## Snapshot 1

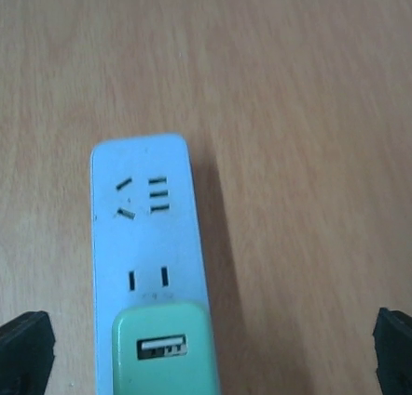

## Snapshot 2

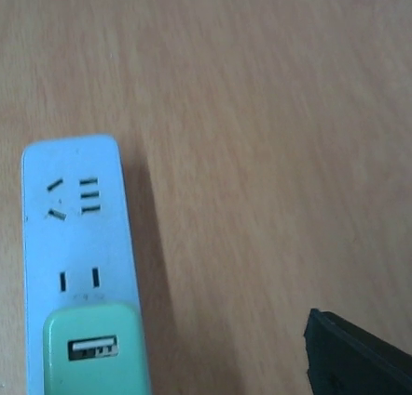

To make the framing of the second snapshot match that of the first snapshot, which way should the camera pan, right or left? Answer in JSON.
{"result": "left"}
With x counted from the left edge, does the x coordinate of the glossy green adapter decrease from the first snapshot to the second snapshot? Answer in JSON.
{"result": "yes"}
